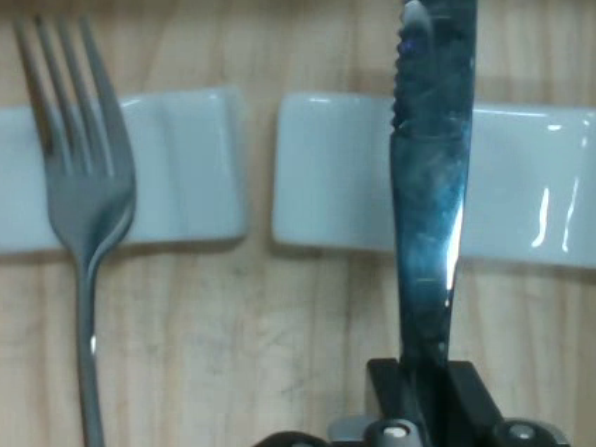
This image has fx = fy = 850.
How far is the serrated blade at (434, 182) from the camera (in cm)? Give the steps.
Physical size ≈ 1.4 cm
Endpoints: (392, 179), (465, 185)
Apparent size = √((465 − 392)² + (185 − 179)²) = 73 px
Distance = focal length × physical size / apparent size = 850 × 1.4 / 73 = 16.3 cm
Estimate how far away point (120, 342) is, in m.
0.28
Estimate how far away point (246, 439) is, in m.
0.27
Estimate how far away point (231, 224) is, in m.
0.26
